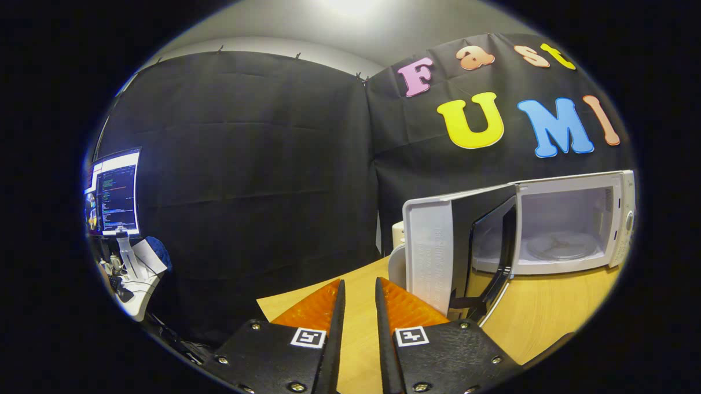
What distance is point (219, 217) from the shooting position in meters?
0.644

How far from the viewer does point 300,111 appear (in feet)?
2.953

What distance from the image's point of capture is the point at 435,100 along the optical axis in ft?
2.694

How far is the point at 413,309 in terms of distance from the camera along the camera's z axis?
0.276 ft

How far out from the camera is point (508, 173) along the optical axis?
0.584 meters

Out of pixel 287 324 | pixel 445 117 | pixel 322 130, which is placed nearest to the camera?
pixel 287 324

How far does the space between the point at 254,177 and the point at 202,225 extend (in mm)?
333

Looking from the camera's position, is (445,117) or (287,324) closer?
(287,324)

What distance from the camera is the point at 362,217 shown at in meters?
1.055

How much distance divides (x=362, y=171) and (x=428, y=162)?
375 mm

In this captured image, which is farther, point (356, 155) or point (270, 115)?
point (356, 155)

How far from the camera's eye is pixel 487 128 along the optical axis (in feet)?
2.077

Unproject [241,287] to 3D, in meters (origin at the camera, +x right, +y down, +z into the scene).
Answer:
(-0.490, 0.443, 0.644)

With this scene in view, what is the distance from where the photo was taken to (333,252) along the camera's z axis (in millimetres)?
935

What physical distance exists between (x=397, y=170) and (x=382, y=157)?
0.151m

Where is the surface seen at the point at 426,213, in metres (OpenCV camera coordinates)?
(0.042, 0.010, 0.097)

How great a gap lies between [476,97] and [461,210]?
952 mm
